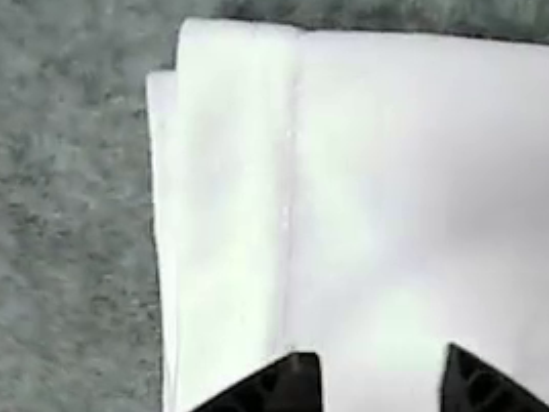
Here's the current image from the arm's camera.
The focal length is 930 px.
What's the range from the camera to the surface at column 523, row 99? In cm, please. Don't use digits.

fifteen centimetres

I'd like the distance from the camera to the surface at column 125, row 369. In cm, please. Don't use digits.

eighteen centimetres

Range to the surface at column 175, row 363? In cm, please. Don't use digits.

eighteen centimetres

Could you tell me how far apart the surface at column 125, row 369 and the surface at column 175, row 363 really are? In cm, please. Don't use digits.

one centimetre

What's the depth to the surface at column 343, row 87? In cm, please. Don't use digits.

sixteen centimetres

